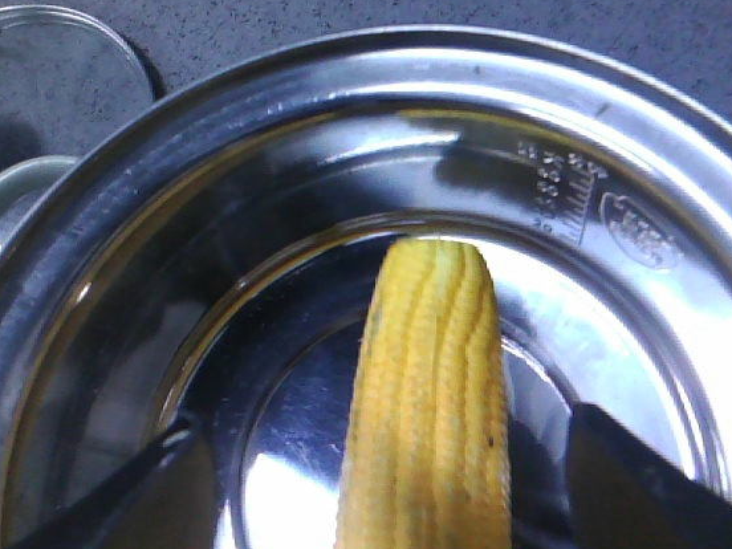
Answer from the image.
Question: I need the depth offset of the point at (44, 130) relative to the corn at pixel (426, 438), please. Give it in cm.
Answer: 22.1cm

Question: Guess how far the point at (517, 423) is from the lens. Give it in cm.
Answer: 22.7cm

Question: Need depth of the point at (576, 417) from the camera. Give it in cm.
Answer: 10.9cm

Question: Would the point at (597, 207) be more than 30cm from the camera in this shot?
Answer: No

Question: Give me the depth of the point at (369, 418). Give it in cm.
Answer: 17.8cm

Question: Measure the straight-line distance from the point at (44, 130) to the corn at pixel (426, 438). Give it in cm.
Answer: 32.8cm

